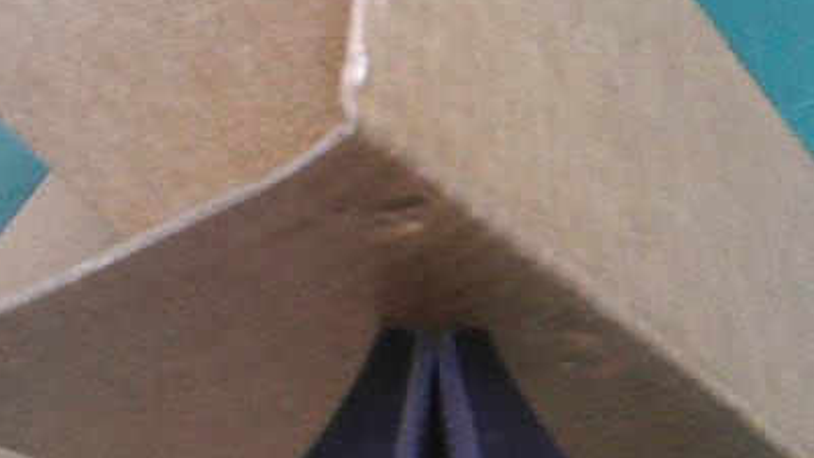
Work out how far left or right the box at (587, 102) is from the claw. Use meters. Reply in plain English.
The left/right gap between the gripper fingers and the box at (587, 102) measures 0.02 metres right.
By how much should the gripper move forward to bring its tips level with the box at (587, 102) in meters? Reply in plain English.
For the fingertips to be even with the box at (587, 102), the arm must advance 0.03 metres.
